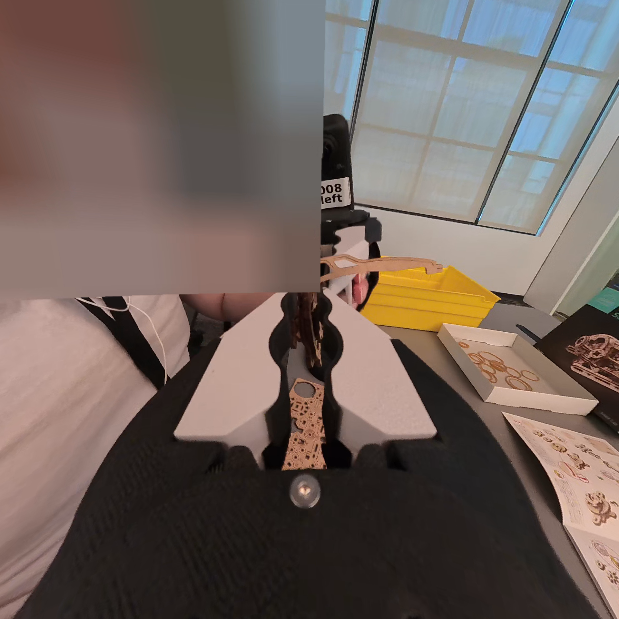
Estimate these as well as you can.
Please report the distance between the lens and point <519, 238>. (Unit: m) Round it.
Around 2.94m.
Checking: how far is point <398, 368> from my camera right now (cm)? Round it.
Around 8cm.
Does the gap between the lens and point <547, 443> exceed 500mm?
No.
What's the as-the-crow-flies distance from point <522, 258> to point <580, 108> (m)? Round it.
Around 1.43m.
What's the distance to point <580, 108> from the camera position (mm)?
Around 2465mm.
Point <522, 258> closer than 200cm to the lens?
No.
